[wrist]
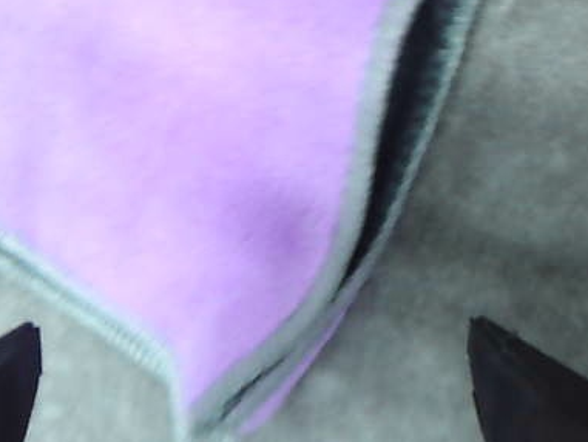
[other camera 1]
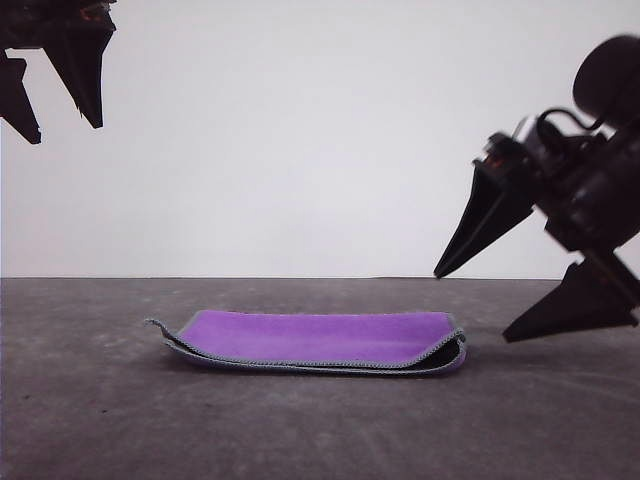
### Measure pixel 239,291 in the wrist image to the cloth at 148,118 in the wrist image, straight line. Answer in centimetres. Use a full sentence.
Pixel 239,291 in the wrist image and the cloth at 148,118 in the wrist image sit about 5.7 cm from each other.

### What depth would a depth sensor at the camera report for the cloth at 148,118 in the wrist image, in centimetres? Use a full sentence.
The cloth at 148,118 in the wrist image sits 18.6 cm from the camera.

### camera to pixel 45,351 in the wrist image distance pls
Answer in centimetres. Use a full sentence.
Relative to the camera, pixel 45,351 in the wrist image sits at a depth of 22.6 cm.

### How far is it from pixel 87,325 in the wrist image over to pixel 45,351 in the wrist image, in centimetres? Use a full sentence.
The straight-line distance between pixel 87,325 in the wrist image and pixel 45,351 in the wrist image is 2.5 cm.

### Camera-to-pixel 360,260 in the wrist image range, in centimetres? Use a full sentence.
By my estimate, pixel 360,260 in the wrist image is 15.5 cm from the camera.

